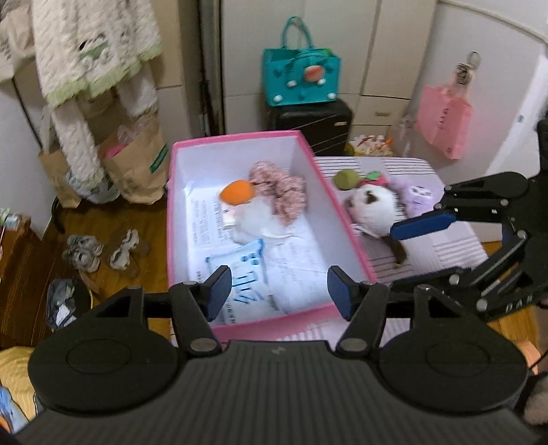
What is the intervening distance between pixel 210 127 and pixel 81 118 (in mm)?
820

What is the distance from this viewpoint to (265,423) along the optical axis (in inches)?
1.27

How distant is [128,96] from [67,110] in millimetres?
415

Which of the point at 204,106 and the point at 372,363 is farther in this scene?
the point at 204,106

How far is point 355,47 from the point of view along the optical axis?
0.92 meters

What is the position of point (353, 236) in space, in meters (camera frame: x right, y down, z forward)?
(0.084, 0.027, 0.271)

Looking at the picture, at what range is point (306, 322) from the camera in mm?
246

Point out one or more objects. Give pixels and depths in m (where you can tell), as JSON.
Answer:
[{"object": "purple plush", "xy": [418, 199], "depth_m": 0.424}, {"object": "green ball", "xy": [346, 178], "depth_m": 0.445}, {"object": "orange sponge", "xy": [236, 192], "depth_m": 0.373}, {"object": "floral cloth", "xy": [281, 192], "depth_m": 0.400}, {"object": "white mesh puff", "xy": [253, 219]}, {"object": "pink box", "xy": [240, 140], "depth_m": 0.382}]

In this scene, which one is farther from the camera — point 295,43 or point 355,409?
point 295,43

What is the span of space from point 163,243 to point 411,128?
1.37 meters

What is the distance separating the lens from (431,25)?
85.0cm

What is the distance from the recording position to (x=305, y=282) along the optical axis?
1.105 feet

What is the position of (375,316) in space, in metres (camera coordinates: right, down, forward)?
(0.032, 0.034, 0.073)

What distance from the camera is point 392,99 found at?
1.16 metres

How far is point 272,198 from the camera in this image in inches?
15.52

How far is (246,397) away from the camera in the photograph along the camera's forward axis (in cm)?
3.9

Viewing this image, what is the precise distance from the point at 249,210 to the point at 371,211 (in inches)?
7.22

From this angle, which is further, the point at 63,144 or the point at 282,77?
the point at 282,77
